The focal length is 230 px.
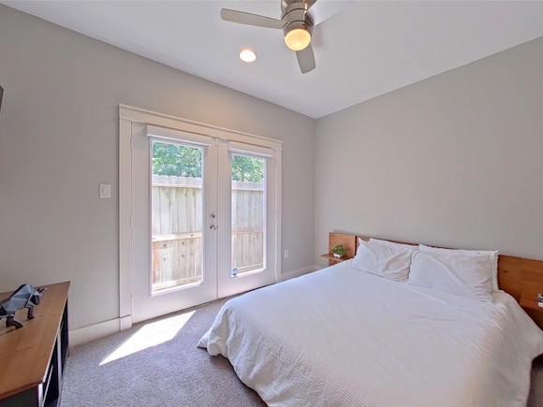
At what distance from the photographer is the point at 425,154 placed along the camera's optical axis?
262cm

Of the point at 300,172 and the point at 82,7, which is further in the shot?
the point at 300,172

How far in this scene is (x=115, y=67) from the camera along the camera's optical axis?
213cm

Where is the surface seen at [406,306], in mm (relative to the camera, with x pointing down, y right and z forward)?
(778, 1022, 1737)

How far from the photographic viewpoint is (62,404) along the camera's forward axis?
1.40m

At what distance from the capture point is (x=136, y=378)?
5.30 ft

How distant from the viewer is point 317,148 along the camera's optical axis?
3.84 metres

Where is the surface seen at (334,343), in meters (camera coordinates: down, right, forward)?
(0.78, 0.35, 1.27)

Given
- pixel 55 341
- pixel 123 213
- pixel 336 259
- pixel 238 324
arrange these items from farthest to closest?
pixel 336 259 → pixel 123 213 → pixel 238 324 → pixel 55 341

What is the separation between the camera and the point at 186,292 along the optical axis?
256cm

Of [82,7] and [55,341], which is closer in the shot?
[55,341]

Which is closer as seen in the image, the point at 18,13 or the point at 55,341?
the point at 55,341

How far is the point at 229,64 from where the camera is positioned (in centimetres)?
236

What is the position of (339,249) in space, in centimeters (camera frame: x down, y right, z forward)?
(66, 97, 330)

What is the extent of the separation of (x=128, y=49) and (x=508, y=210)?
12.6 feet

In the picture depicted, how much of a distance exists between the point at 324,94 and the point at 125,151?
2.42 meters

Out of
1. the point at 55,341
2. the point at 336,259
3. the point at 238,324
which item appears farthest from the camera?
the point at 336,259

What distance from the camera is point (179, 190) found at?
99.9 inches

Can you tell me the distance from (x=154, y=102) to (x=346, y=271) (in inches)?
107

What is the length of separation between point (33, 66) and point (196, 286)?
2423 mm

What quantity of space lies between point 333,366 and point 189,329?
1.60m

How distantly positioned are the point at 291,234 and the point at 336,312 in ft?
6.50

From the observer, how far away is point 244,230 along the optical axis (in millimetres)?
3107
